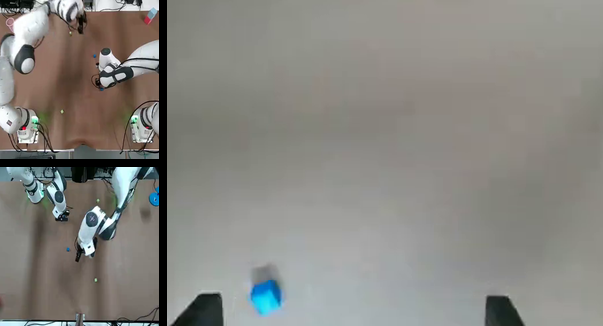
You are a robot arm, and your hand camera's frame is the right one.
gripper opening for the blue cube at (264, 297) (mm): 26
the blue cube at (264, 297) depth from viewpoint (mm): 387
